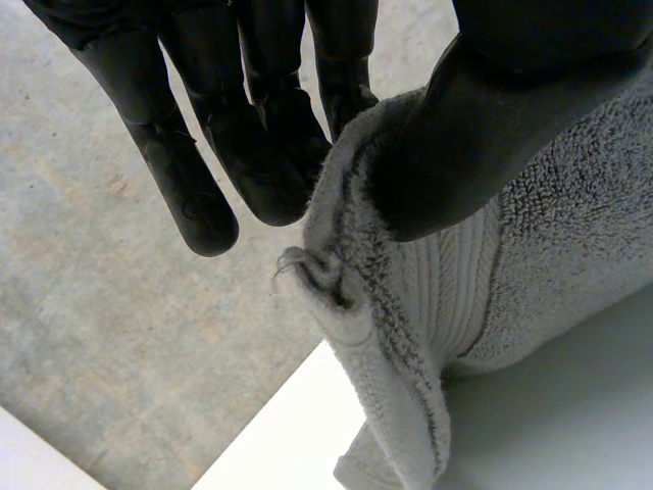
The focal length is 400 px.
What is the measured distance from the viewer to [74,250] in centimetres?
58.1

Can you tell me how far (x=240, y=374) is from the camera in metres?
0.65

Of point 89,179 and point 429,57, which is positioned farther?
point 429,57

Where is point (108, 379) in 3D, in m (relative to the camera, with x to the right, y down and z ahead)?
(-0.323, 0.193, 0.587)

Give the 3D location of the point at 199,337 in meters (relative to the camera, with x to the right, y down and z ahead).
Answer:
(-0.202, 0.141, 0.632)

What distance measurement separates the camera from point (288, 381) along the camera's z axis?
0.67 metres

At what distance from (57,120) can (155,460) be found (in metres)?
0.53

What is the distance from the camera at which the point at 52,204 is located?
1.886ft

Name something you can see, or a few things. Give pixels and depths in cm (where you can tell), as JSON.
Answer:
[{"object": "towel", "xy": [550, 245]}, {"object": "floor", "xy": [102, 306], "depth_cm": 58.9}]

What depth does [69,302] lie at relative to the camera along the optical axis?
1.889 ft

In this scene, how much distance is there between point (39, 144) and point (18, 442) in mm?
412

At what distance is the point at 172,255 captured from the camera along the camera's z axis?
0.62 meters

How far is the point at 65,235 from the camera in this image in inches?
22.78

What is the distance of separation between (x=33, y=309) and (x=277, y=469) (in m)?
0.41

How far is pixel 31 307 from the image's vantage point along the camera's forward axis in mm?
560

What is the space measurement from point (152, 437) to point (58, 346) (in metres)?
0.19

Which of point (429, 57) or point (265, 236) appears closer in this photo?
point (265, 236)
